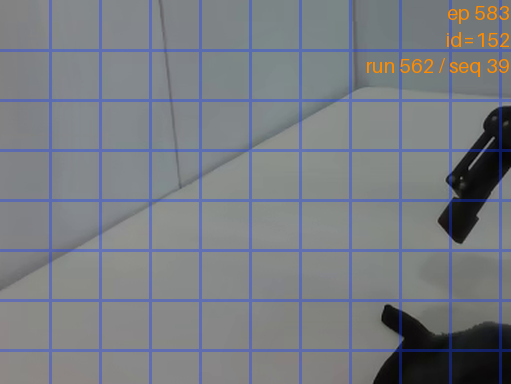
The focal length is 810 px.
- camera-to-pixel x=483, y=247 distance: 24.6 inches.
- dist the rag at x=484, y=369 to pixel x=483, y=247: 7.8 inches.
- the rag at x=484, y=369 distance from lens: 17.3 inches.
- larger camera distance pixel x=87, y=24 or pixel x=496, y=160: Pixel x=87, y=24.
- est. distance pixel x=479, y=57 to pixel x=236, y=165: 13.9 inches.
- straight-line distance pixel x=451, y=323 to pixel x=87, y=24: 14.0 inches.
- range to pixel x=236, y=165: 32.4 inches.
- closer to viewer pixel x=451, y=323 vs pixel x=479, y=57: Pixel x=451, y=323.
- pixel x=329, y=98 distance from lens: 39.5 inches.
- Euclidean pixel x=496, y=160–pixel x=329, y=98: 21.2 inches.
